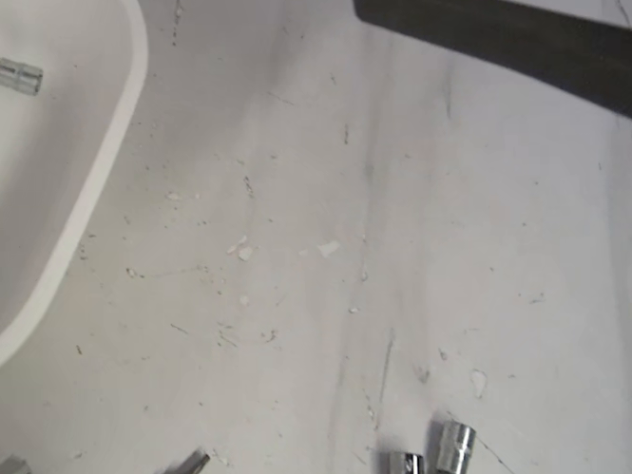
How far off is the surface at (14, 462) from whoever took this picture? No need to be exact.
Approx. 8 inches

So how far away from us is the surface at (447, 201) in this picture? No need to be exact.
Approx. 12 inches

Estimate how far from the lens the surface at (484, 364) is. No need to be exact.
Approx. 12 inches

